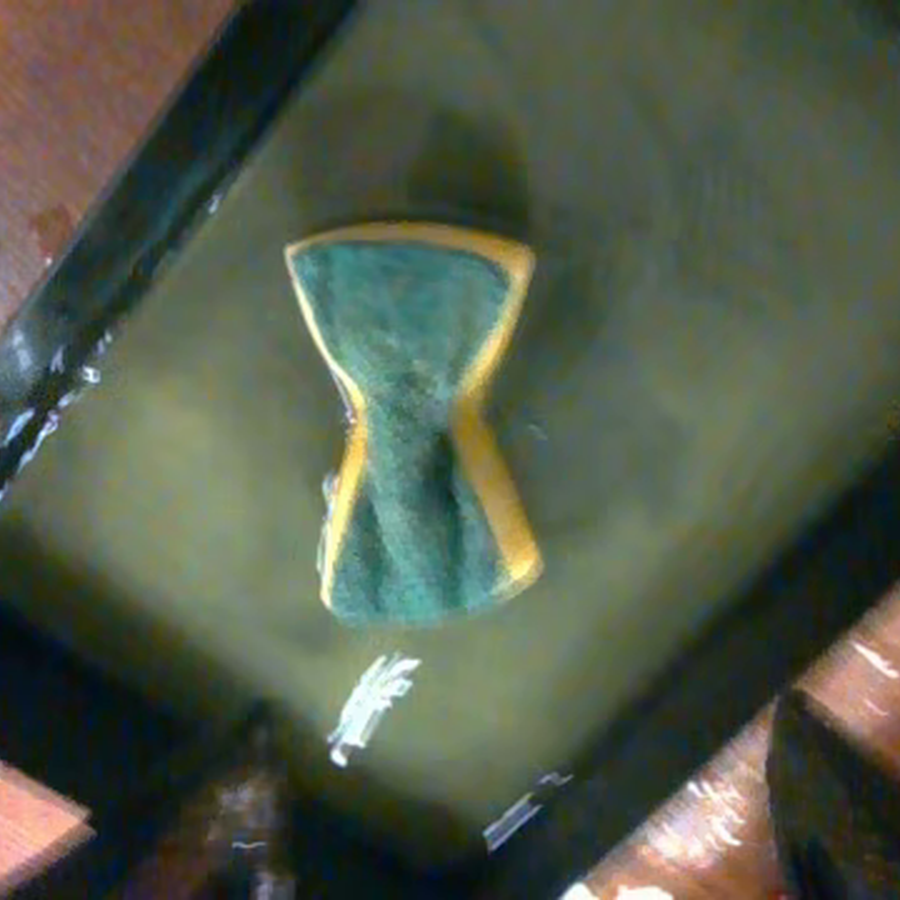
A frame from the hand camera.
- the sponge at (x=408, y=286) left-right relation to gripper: Left
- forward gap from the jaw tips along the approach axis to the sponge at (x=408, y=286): 97 mm
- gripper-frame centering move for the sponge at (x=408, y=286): Left 24 mm, up 29 mm
